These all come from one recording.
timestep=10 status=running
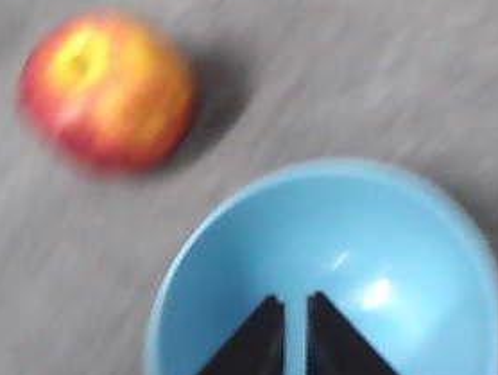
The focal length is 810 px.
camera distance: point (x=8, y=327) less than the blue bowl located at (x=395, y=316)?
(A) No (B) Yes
A
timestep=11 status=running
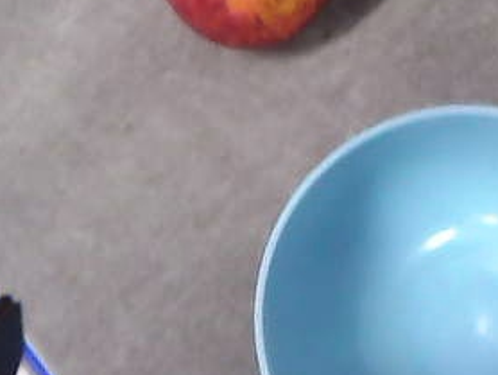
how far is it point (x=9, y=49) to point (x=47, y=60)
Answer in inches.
1 in
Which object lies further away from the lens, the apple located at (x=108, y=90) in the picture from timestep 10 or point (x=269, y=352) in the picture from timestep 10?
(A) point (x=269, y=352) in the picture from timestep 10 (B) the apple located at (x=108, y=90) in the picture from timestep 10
B
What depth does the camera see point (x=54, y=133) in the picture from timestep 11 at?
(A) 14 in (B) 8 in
A
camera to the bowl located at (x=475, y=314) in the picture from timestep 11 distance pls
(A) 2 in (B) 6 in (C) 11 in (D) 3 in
C
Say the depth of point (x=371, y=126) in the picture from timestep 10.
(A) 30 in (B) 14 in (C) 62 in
B
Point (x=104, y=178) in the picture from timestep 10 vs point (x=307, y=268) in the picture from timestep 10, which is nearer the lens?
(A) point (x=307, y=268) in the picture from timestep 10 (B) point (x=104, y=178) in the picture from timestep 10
A
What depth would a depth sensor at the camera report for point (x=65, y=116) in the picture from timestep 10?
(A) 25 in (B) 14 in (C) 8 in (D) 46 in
B
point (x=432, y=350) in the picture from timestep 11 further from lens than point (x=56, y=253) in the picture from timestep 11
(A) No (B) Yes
A
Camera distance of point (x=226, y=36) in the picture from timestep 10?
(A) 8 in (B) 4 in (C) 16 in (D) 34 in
C
